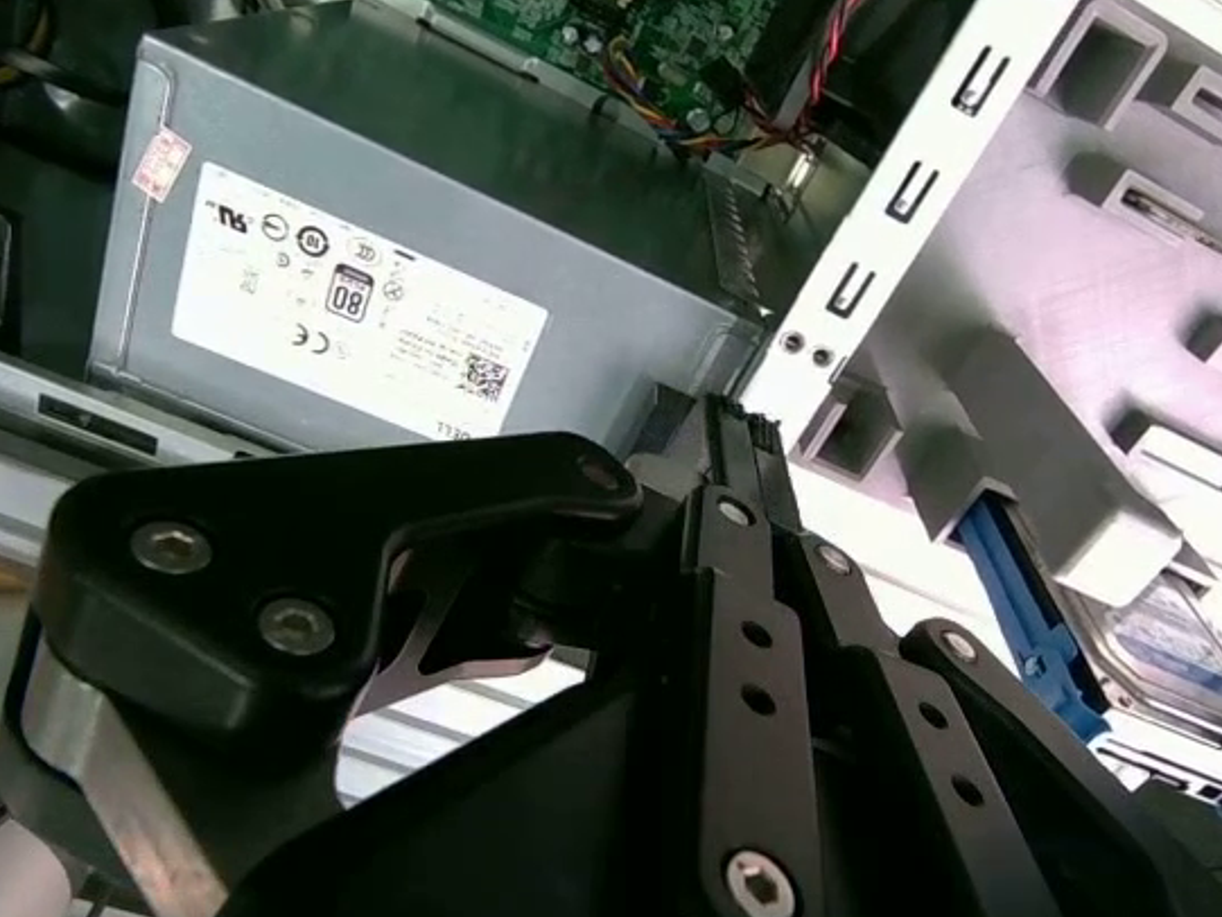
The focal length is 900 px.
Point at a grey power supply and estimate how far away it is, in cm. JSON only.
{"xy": [382, 240], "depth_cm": 19.2}
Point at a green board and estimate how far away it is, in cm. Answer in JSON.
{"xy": [719, 10], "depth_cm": 29.0}
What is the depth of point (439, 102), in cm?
22.9
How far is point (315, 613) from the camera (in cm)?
7.5
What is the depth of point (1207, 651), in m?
0.329
